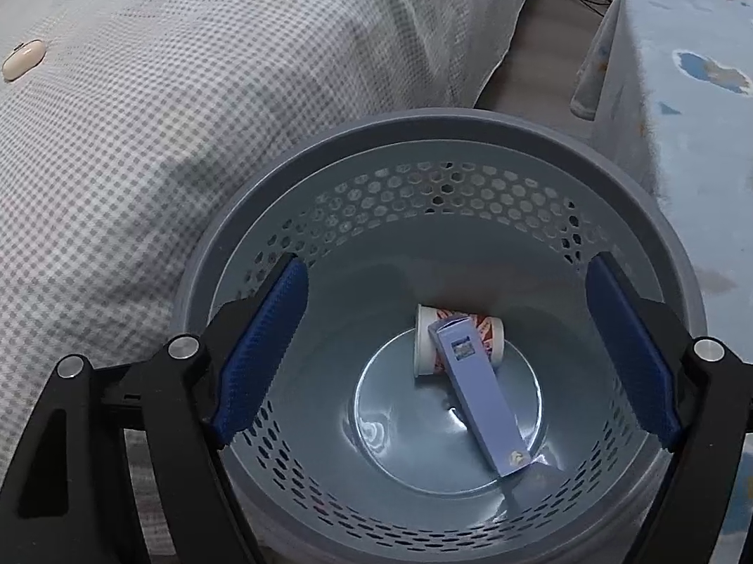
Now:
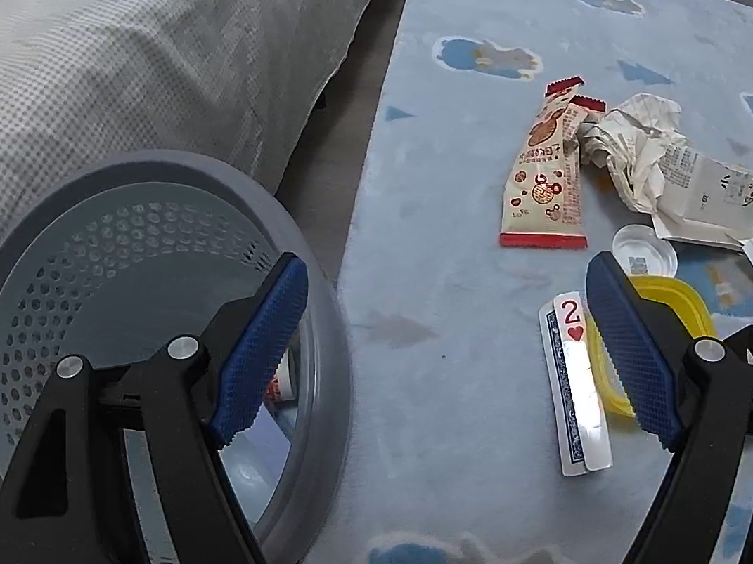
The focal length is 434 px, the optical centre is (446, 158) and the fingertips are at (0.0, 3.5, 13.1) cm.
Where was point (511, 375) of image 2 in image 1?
out of view
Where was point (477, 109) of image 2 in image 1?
[722, 114]
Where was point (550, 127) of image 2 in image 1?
out of view
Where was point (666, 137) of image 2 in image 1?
out of view
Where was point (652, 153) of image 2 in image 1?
out of view
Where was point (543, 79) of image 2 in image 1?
out of view
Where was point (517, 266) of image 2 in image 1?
out of view
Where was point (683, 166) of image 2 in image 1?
out of view
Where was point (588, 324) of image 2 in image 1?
out of view
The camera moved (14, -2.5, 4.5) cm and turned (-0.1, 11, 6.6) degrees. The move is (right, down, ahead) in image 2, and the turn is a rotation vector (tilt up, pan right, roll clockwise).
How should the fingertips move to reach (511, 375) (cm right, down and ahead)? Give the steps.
In image 1: out of view, so can't triangulate
Depth ≈ 17.5 cm
Right of the camera ≈ 2.9 cm
Down from the camera ≈ 9.7 cm
Offset = (right, down, depth) − fingertips = (2.9, 9.7, 17.5) − (0.0, 3.5, 13.1) = (2.9, 6.2, 4.4) cm
Between the fingers? no
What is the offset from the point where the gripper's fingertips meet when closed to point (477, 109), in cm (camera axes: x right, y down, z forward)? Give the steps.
In image 1: (722, 114)
Lens distortion: too large to triangulate
Depth ≈ 29.8 cm
Right of the camera = (x − centre x) × depth ÷ focal length = (477 − 446) × 29.8 ÷ 434 = 2.1 cm
Down from the camera = (y − centre y) × depth ÷ focal length = (109 − 158) × 29.8 ÷ 434 = -3.4 cm
Offset = (right, down, depth) − fingertips = (2.1, -3.4, 29.8) − (0.0, 3.5, 13.1) = (2.1, -6.9, 16.7) cm
Between the fingers? no
